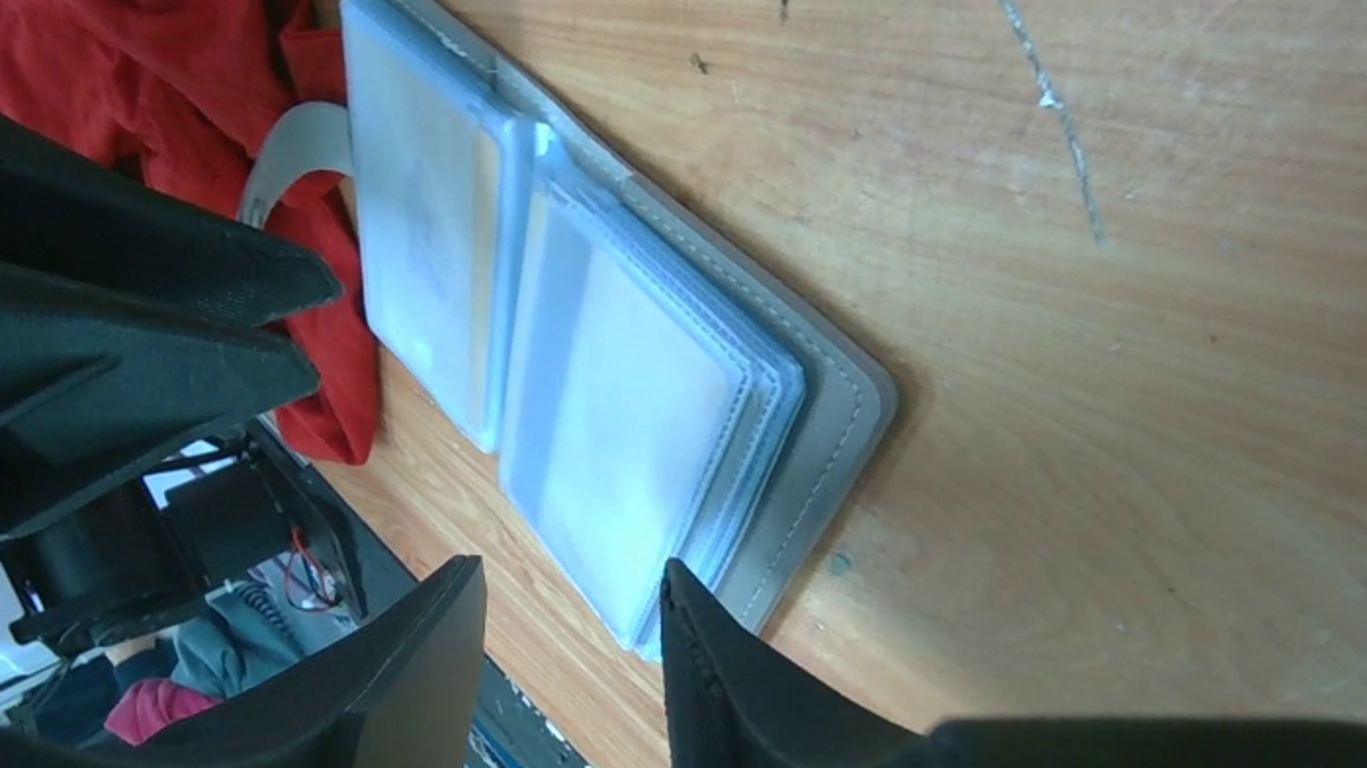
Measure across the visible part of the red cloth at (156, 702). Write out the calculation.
Physical size ≈ 9.5 cm
Opposite edges: (106, 729), (186, 687)
Size in the image = sqrt((186 - 106)^2 + (729 - 687)^2) = 90 px
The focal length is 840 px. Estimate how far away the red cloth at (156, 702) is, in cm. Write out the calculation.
Distance from the camera = focal length * physical size / size in the image = 840 * 9.5 / 90 = 88.7 cm
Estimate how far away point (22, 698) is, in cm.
42.9
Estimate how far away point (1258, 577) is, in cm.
9.0
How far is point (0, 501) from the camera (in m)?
0.176
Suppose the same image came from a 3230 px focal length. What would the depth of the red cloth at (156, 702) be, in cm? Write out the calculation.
Distance from the camera = focal length * physical size / size in the image = 3230 * 9.5 / 90 = 340.9 cm
